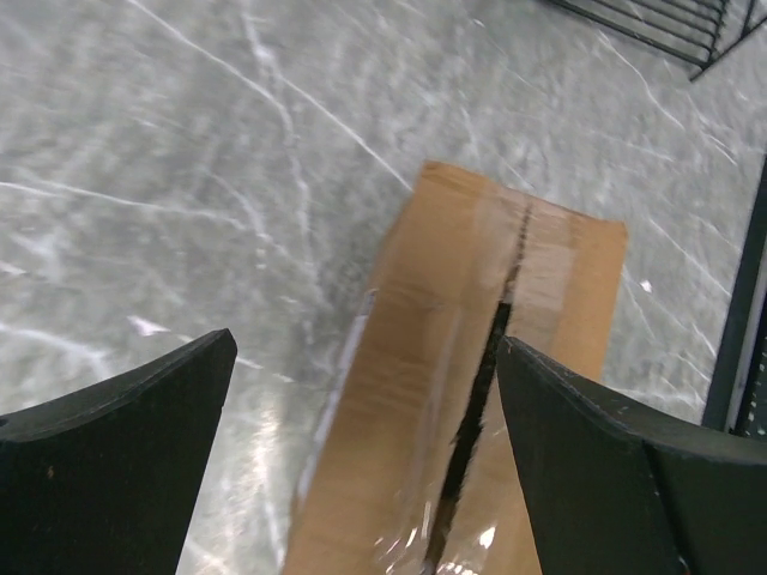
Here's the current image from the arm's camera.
Q: Does the hand's line of travel pass the cardboard at (x=470, y=236) at a distance of 1.1 inches or less?
A. Yes B. No
A: B
Q: Given the gripper's current pointing direction, how far ahead of the fingertips is the cardboard at (x=470, y=236)?
A. 0.4 inches B. 1.6 inches C. 3.1 inches D. 0.8 inches
A: C
